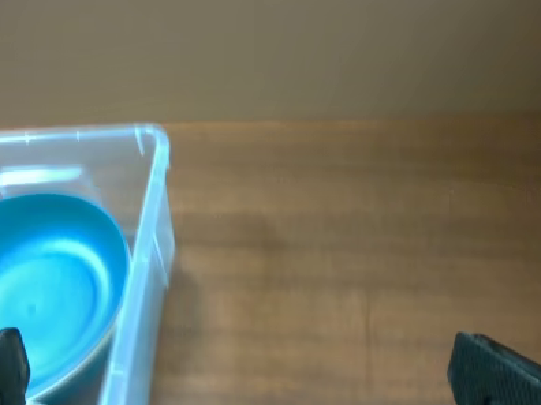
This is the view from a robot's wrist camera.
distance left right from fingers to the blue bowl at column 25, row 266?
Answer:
220 mm left
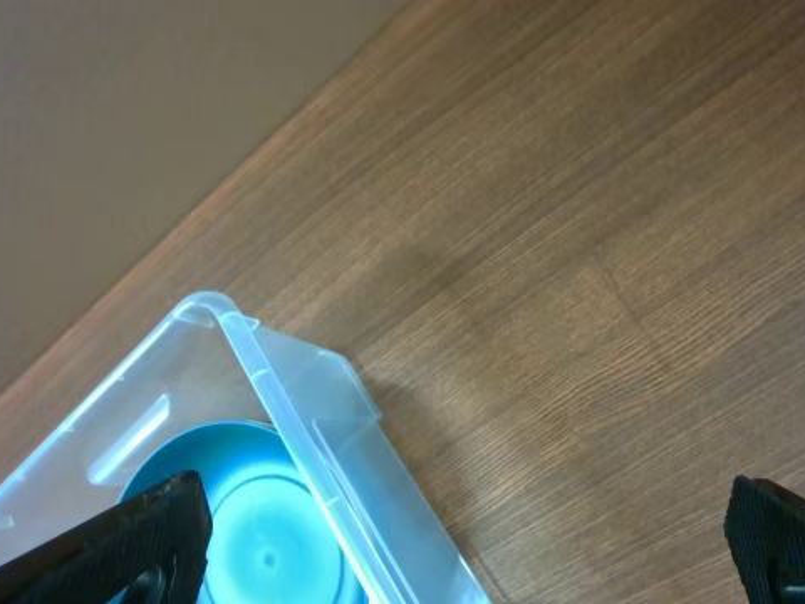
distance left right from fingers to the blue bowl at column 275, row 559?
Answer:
145 mm left
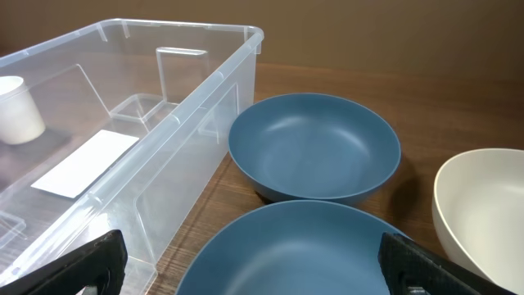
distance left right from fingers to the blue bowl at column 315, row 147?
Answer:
77 mm right
